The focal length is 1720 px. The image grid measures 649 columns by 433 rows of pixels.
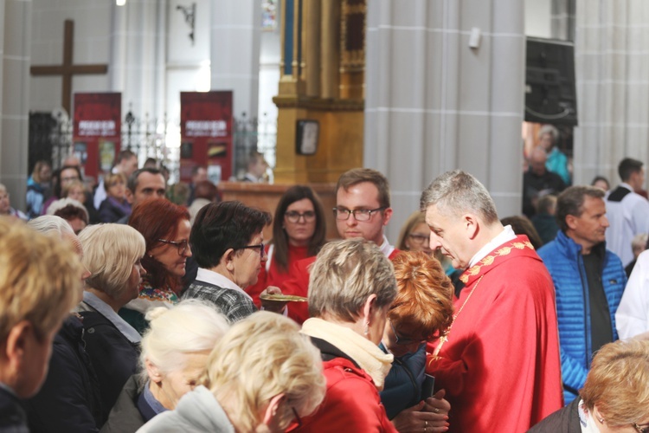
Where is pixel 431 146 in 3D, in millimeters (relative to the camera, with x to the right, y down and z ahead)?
(726, -473, 11700)

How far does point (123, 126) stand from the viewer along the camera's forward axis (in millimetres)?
33750

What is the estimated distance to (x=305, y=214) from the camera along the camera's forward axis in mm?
9390

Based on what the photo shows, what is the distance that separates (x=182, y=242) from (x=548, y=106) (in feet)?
35.2

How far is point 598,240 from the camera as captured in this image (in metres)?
9.34

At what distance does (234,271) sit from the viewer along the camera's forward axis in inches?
248

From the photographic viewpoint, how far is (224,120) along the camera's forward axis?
2174 centimetres

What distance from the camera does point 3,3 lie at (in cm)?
1109

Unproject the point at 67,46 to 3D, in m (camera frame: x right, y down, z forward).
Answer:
(-6.08, -4.03, 40.80)

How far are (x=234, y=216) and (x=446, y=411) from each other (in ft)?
4.44

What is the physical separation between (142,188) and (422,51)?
209cm

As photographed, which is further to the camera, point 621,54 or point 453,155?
point 621,54

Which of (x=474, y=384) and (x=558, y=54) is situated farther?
(x=558, y=54)

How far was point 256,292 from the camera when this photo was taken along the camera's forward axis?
8920 millimetres

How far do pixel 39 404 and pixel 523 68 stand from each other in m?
7.51

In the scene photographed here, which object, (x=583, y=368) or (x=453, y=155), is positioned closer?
(x=583, y=368)

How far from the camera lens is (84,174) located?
24.5 meters

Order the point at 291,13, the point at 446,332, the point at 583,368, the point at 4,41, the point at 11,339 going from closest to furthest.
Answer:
the point at 11,339 → the point at 446,332 → the point at 583,368 → the point at 4,41 → the point at 291,13

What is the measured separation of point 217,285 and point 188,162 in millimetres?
15969

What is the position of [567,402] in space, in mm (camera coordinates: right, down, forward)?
(1205, 922, 8555)

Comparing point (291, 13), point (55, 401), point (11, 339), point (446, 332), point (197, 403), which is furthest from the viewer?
point (291, 13)

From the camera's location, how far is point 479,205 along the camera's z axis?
5942 mm

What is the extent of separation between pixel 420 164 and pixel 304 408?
7809 millimetres
